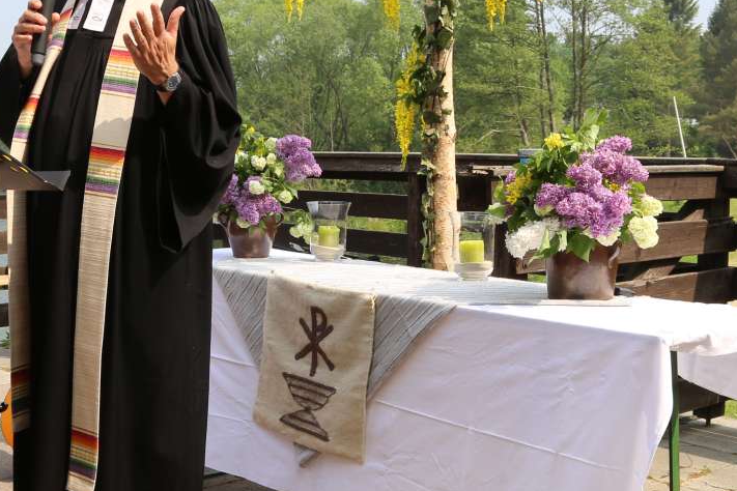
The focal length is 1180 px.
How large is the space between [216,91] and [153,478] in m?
1.07

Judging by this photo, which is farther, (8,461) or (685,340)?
(8,461)

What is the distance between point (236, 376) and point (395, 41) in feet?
192

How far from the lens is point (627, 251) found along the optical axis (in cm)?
542

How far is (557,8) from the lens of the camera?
5515 centimetres

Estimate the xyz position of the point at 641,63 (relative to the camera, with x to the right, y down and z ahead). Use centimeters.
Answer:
(1289, -862, 5580)

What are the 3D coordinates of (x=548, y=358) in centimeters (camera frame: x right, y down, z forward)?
(46, 29, 306)

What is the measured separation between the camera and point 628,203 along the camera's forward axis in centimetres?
323

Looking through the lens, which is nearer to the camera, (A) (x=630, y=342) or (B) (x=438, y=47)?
(A) (x=630, y=342)

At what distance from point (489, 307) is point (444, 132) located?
1741 millimetres

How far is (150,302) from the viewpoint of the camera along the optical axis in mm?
3227

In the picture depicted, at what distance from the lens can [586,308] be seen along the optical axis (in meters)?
3.21

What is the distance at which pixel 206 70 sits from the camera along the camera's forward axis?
3231 millimetres

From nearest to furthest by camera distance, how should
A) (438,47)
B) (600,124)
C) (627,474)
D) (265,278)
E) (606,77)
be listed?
1. (627,474)
2. (600,124)
3. (265,278)
4. (438,47)
5. (606,77)

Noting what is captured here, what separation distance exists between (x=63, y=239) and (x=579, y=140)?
148 centimetres

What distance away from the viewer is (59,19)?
3.38 meters

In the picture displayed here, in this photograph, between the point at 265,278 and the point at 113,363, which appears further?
the point at 265,278

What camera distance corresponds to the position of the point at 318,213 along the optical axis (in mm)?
4535

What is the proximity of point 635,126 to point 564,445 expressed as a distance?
190 feet

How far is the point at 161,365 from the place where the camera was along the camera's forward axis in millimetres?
3237

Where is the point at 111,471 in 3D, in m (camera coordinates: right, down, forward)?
(-0.70, 0.61, 3.21)

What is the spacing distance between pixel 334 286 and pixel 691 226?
2.56 m

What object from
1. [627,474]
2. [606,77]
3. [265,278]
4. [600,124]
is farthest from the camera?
[606,77]
